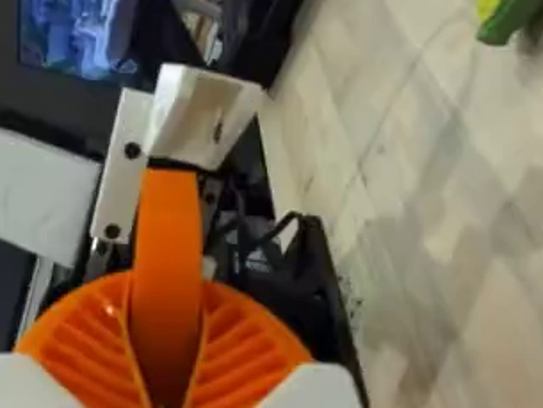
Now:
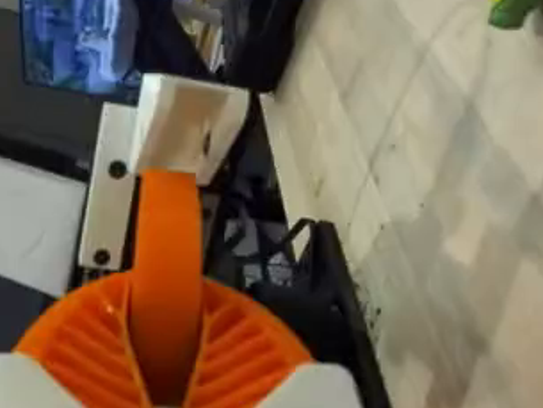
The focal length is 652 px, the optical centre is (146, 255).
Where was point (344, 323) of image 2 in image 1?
[327, 313]
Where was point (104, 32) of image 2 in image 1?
[101, 19]
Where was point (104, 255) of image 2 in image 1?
[115, 229]
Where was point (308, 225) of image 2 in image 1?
[296, 218]
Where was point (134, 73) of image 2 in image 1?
[128, 62]
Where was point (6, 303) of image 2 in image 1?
out of view
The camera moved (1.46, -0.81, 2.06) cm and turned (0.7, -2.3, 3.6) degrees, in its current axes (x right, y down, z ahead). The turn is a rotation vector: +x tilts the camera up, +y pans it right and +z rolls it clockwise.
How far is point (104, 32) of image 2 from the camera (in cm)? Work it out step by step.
In image 1: (101, 19)
Lens distortion: small
Without the rotation = (101, 19) rotated by (-0.7, 2.3, -3.6) degrees = (113, 31)
Disparity in x = 113 - 104 = 9 px, too small to triangulate
Depth ≈ 163.2 cm
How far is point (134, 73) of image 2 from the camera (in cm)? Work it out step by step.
In image 1: (128, 62)
Lens distortion: small
Without the rotation = (128, 62) rotated by (-0.7, 2.3, -3.6) degrees = (142, 71)
Disparity in x = 142 - 134 = 8 px, too small to triangulate
Depth ≈ 177.5 cm
